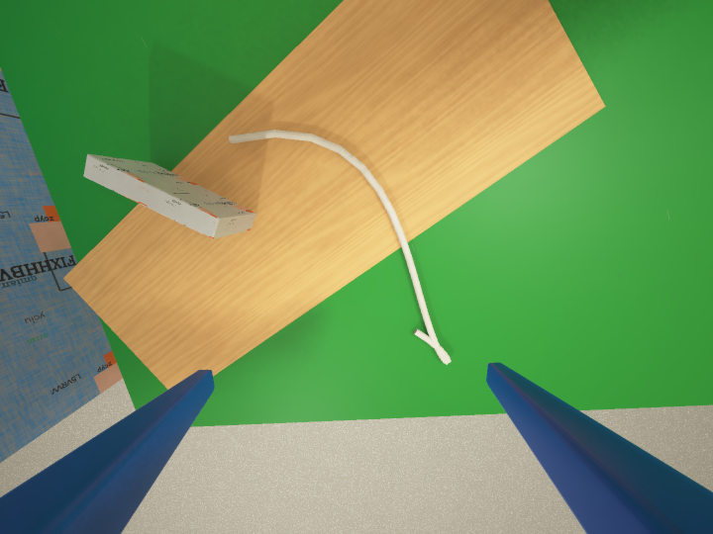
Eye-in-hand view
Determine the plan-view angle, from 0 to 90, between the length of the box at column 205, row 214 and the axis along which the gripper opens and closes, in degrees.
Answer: roughly 26°
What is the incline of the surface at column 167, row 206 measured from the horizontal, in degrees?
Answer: roughly 0°
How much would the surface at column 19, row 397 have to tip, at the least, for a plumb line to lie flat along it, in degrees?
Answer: roughly 0°
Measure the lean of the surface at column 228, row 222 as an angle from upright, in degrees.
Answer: roughly 0°
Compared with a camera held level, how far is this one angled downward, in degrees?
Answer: roughly 74°
